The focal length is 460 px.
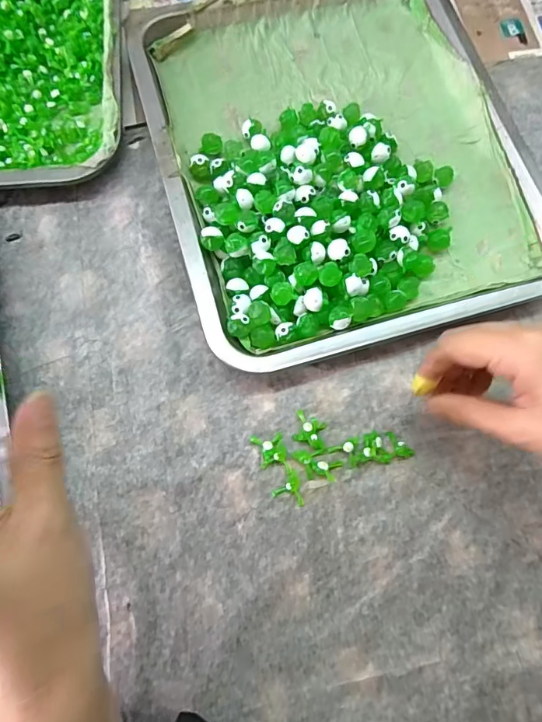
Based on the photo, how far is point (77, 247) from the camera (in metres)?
0.331

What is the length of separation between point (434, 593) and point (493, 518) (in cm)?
5.8

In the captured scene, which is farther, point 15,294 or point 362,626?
point 15,294

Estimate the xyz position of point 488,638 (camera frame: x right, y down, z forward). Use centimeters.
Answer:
(12.6, 16.0, 26.2)

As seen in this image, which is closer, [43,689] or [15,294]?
[43,689]

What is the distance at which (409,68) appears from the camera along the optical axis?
1.225ft

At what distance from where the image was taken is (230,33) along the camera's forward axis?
14.84 inches

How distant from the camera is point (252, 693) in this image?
25.6 centimetres

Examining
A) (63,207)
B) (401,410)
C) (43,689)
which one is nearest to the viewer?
(43,689)

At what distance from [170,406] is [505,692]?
25.5 centimetres

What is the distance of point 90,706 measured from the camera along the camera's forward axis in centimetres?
19.3

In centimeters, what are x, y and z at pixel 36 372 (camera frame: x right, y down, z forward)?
(-15.7, 0.8, 30.7)

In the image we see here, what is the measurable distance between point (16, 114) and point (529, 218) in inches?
15.28

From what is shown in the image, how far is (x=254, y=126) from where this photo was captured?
13.58 inches

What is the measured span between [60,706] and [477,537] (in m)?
0.233

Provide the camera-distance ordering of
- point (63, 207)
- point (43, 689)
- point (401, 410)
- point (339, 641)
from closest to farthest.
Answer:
point (43, 689), point (339, 641), point (401, 410), point (63, 207)

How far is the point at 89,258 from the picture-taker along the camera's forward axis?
328 millimetres

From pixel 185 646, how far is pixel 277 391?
6.21 inches

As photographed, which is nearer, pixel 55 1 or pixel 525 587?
pixel 525 587

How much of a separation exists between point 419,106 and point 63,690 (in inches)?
16.91

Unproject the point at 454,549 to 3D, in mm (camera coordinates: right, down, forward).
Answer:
(112, 115, 276)

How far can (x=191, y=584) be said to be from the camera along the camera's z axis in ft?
0.886

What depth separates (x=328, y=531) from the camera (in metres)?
0.279
